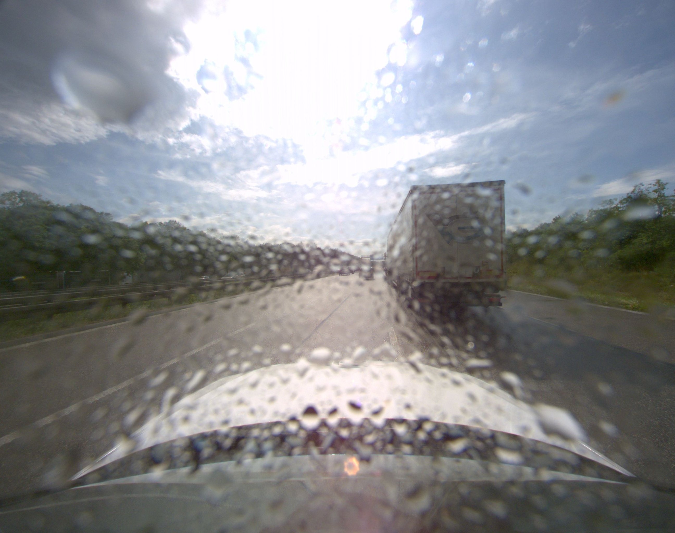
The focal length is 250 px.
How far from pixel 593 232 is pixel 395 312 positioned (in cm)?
2034

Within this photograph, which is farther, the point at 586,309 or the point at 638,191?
the point at 638,191

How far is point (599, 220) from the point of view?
18.4 m

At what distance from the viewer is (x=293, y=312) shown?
8667 mm

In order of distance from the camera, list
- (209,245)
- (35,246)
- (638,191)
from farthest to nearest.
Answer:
(209,245)
(35,246)
(638,191)

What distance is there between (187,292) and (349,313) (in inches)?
317

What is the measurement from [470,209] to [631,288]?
14650 mm

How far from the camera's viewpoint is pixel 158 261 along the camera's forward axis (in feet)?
156

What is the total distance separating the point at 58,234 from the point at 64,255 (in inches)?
111

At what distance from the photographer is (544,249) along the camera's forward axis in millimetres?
25834

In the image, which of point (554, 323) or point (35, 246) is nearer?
point (554, 323)

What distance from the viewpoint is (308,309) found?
9.18 metres

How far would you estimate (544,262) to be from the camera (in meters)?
25.1

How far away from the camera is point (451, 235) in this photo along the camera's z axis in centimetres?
708

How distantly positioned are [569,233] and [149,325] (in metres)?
30.3

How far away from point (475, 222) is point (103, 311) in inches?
496

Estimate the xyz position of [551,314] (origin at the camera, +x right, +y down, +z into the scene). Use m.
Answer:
(6.22, 1.45, 7.52)

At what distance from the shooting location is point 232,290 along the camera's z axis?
15.0m

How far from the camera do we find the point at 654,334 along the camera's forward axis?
205 inches

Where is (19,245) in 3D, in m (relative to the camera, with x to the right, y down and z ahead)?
(-37.88, -2.21, 29.61)

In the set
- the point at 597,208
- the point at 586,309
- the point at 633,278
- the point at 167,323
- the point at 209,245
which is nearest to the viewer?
the point at 167,323

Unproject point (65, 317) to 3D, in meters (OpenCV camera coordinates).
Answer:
(-8.42, 1.57, 7.69)

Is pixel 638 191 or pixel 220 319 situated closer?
pixel 220 319
